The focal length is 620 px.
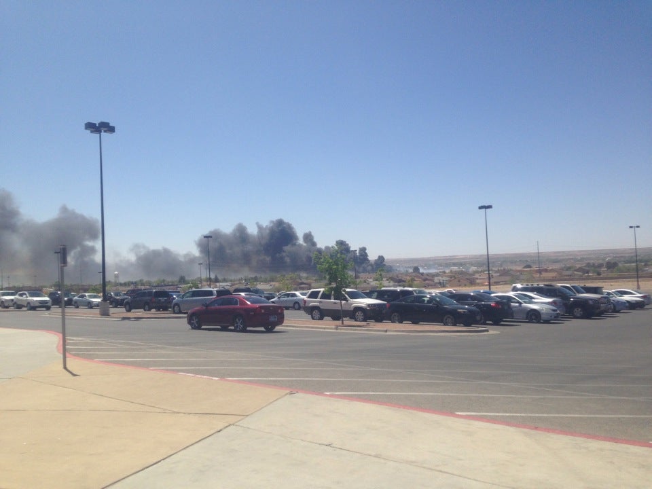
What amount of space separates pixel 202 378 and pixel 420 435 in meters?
5.23

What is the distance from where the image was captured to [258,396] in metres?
9.48

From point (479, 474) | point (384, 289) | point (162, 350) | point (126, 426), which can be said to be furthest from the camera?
point (384, 289)

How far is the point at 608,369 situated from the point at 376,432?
785cm

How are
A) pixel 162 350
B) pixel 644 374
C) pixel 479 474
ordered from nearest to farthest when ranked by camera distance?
pixel 479 474 → pixel 644 374 → pixel 162 350

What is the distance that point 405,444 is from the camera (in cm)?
695

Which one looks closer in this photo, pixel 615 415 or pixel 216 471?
pixel 216 471

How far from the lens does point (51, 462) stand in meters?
6.47

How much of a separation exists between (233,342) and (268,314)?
4.46m

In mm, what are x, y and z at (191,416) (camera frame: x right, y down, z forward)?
(-1821, 2326, 8312)

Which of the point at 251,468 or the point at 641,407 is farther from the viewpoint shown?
the point at 641,407

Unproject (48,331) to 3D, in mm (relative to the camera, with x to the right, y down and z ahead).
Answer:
(-10688, 3336, 23703)

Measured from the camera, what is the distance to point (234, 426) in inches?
305

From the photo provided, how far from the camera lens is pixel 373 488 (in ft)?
18.4

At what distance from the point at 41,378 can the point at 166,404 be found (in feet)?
12.6

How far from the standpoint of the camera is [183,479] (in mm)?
5895

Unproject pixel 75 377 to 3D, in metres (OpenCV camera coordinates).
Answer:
(-4.72, 2.50, 11.59)

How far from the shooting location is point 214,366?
13.4 meters

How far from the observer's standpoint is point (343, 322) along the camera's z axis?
27719mm

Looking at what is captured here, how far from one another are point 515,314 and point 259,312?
13742mm

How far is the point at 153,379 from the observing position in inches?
439

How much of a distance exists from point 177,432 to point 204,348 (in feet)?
32.9

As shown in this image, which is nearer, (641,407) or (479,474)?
(479,474)
